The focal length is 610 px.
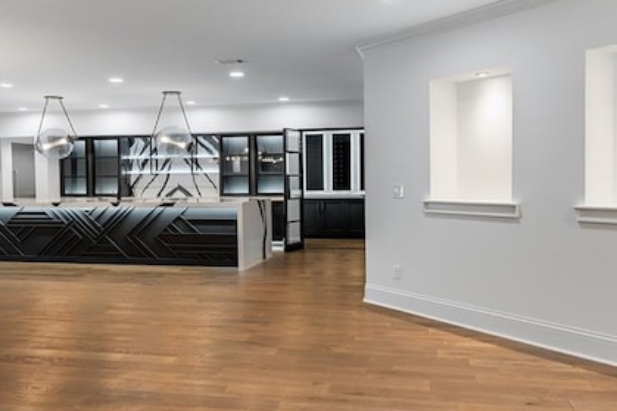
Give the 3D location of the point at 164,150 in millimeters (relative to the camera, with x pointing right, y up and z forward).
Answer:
(-1926, 727, 8081)

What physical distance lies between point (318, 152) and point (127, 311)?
251 inches

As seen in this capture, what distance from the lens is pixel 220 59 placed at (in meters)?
6.68

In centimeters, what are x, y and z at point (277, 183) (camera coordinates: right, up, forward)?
(-57, 41, 1124)

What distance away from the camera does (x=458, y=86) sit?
5.45 metres

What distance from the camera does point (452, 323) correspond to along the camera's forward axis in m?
5.14

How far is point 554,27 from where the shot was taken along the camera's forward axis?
4357 mm

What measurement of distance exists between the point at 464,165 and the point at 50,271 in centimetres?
578

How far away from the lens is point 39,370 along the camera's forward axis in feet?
12.9

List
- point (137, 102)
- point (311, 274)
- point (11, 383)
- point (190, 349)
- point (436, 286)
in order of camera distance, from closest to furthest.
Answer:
point (11, 383) < point (190, 349) < point (436, 286) < point (311, 274) < point (137, 102)

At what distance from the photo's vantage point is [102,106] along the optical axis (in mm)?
10711

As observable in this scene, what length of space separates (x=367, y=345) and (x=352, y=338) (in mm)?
231

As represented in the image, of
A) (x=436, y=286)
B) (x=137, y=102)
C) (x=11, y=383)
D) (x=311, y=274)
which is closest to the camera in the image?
(x=11, y=383)

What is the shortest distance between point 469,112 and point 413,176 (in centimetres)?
73

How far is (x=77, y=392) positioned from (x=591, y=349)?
10.9 feet

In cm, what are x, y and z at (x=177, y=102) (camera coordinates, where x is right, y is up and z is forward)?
(-226, 177, 1042)

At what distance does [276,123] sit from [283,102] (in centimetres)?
42

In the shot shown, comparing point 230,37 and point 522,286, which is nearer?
point 522,286

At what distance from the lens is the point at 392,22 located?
511cm

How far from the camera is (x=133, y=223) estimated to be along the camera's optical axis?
28.8 ft

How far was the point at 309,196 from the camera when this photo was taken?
11.8 meters

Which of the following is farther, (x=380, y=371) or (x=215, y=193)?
(x=215, y=193)
